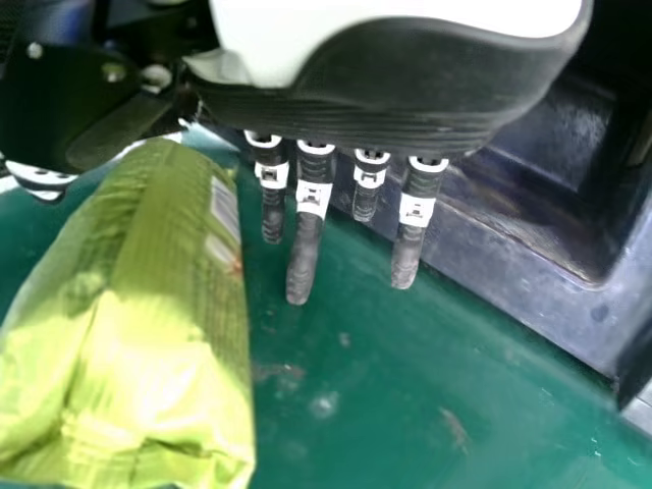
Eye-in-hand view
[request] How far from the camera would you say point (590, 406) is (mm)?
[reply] around 161mm
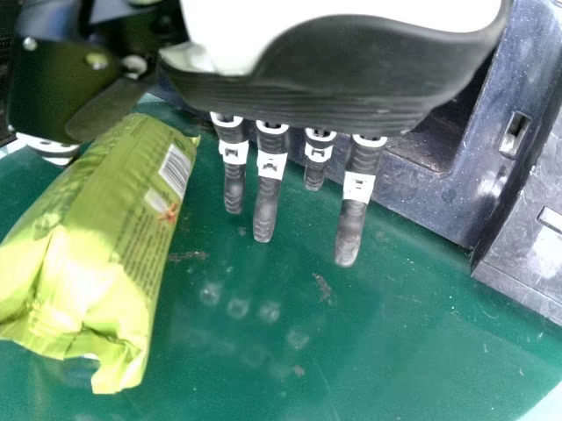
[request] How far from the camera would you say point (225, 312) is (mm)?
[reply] around 132mm
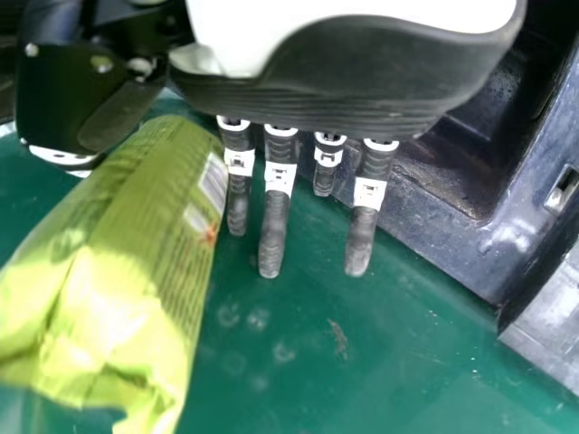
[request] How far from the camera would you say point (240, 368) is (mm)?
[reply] around 117mm
